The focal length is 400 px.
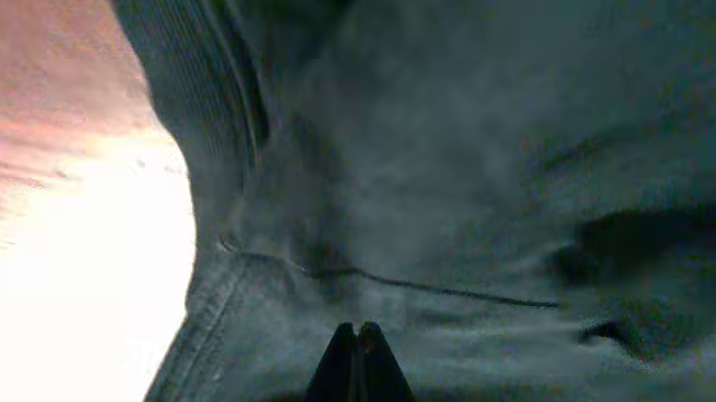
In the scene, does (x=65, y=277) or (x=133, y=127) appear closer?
(x=133, y=127)

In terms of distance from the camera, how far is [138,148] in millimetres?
97

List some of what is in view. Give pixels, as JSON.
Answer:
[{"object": "black fabric", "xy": [461, 165]}]

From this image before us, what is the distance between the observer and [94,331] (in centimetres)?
13.4

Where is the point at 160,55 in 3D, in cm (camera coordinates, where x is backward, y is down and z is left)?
(-8.5, -3.1, 4.2)

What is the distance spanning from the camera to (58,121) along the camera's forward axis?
0.097 m

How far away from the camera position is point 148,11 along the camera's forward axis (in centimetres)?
8.1

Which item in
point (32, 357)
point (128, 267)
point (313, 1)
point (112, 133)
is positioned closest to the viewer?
point (313, 1)

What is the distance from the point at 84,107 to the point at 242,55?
4.3 cm

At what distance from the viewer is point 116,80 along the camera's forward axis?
0.089 m

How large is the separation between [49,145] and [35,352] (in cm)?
9.2

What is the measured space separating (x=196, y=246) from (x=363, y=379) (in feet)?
0.202

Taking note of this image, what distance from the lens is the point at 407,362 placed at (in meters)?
0.114

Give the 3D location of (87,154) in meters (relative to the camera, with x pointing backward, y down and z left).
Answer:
(-0.100, -0.012, 0.067)

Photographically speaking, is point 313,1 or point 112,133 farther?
point 112,133

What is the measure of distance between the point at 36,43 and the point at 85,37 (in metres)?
0.013

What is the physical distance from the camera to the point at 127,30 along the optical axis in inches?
3.28

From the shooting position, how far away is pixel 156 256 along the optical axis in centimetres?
11.2
